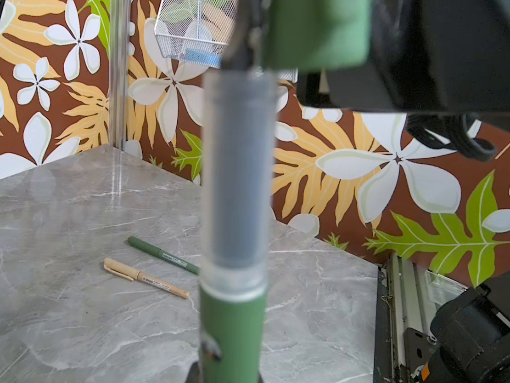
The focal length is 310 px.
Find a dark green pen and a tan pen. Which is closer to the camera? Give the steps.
Dark green pen: at (136, 242), depth ≈ 51.6 cm
Tan pen: at (118, 268), depth ≈ 45.8 cm
Compare the depths: 45.8 < 51.6
Closer to the camera: tan pen
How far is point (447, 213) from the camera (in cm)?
57.9
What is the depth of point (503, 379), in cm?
30.4
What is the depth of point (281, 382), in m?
0.374
